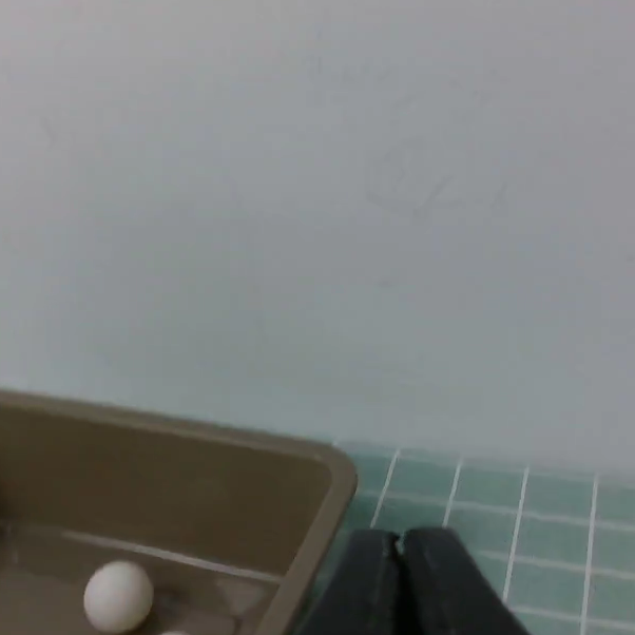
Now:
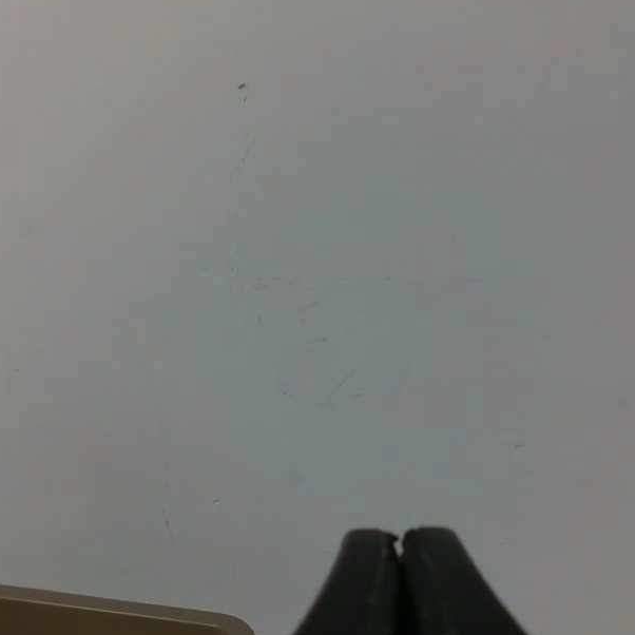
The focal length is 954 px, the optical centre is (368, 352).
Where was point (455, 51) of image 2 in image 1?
out of view
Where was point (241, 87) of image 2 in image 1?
out of view
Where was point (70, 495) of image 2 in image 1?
[160, 299]
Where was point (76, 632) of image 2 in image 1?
[184, 455]
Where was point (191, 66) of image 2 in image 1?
out of view
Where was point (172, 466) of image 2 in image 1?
[261, 275]
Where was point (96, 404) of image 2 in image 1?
[176, 214]
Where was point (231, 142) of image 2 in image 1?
out of view
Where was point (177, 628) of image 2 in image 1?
[282, 457]
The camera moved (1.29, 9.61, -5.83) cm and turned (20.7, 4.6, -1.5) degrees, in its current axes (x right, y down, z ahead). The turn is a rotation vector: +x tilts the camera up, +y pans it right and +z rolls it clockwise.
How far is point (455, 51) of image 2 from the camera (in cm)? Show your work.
In image 1: out of view, so can't triangulate
Estimated depth ≈ 55.8 cm
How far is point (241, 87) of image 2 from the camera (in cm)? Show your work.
In image 1: out of view, so can't triangulate
Estimated depth ≈ 58.9 cm
